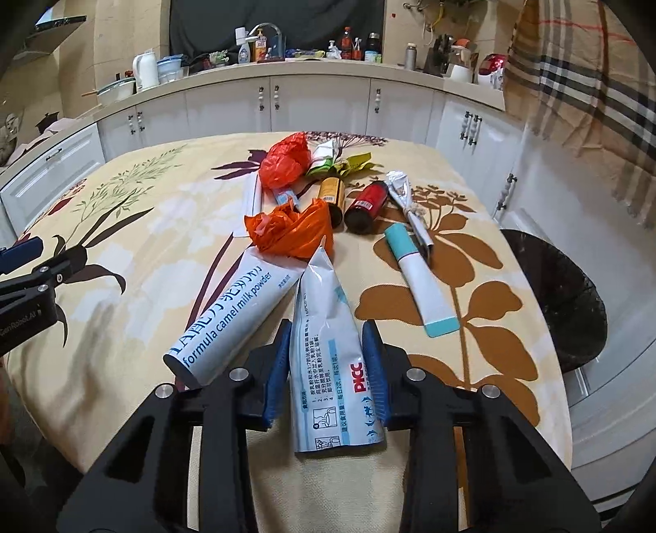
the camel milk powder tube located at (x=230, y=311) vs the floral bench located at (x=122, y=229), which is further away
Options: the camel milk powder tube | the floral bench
the floral bench
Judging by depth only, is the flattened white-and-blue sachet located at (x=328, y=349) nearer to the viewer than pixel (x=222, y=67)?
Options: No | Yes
Yes
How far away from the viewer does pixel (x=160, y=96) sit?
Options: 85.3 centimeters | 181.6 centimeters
85.3 centimeters
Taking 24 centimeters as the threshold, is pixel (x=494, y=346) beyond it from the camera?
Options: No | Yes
No
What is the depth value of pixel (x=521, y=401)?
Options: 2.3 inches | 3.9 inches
3.9 inches
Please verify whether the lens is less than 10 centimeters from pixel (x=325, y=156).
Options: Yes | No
No
